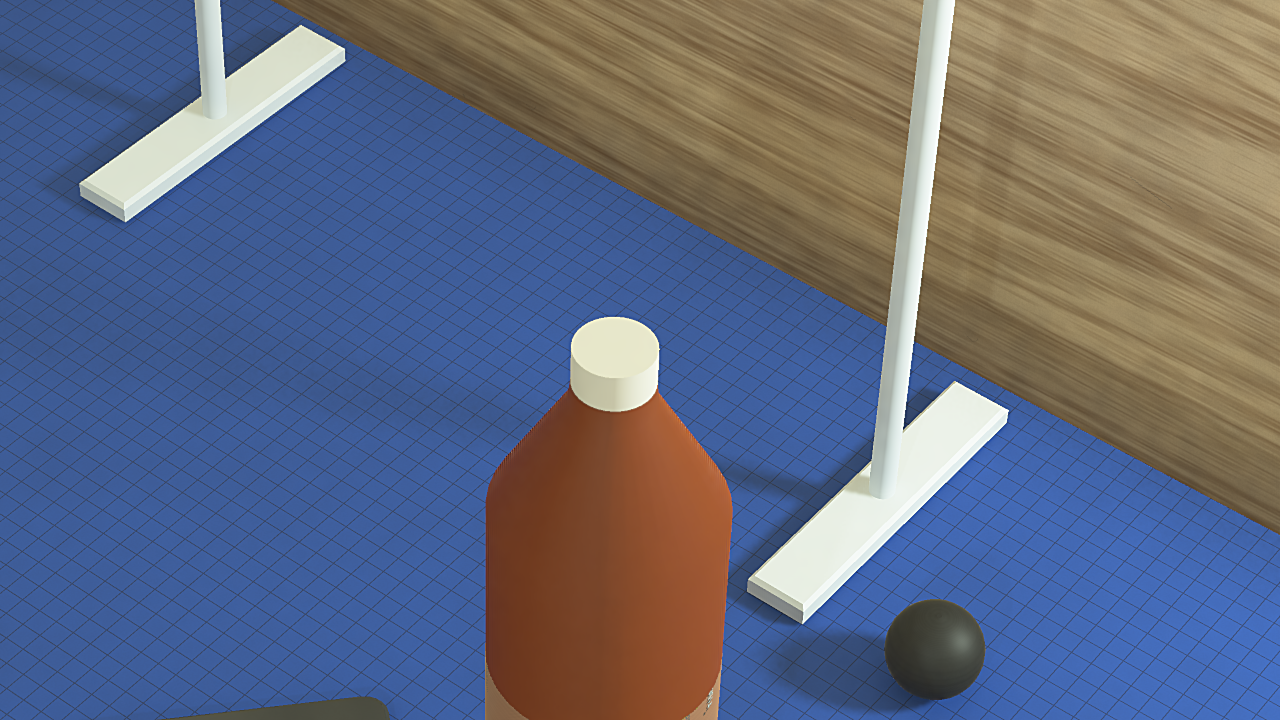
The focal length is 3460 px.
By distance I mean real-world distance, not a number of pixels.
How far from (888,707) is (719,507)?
28.0 cm

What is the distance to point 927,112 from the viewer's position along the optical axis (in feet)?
4.547

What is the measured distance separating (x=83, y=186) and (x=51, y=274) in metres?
0.054

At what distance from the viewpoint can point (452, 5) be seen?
1.858 metres

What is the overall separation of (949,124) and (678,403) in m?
0.200

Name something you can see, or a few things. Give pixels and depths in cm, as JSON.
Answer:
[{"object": "ball", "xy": [934, 649], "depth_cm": 144.7}]

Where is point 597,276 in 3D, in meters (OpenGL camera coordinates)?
(-0.020, 0.040, -1.659)

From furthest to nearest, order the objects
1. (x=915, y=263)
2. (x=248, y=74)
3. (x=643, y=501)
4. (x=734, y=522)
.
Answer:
(x=248, y=74), (x=734, y=522), (x=915, y=263), (x=643, y=501)

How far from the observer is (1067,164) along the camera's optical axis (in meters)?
1.635

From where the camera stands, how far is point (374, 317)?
1634 mm

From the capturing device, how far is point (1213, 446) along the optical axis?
5.513 ft

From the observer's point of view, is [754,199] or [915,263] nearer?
[915,263]

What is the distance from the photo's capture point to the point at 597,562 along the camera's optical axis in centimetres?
119.7

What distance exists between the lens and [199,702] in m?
1.462

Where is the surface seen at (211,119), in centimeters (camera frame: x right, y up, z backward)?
(-21.2, 11.9, -171.4)

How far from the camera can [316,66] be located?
1748 millimetres

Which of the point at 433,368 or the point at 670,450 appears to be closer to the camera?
the point at 670,450

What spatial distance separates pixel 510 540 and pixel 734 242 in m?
0.630
